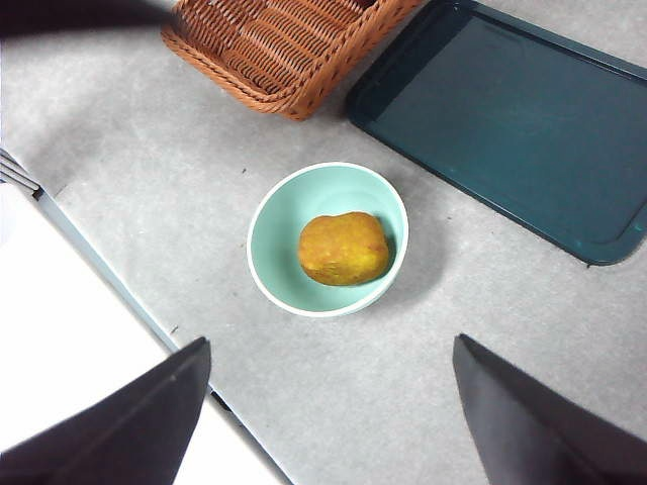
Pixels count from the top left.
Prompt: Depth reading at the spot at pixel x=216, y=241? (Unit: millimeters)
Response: 413

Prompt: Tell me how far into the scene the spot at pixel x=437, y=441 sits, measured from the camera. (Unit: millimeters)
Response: 309

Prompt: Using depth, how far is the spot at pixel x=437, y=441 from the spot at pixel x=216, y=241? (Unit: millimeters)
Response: 244

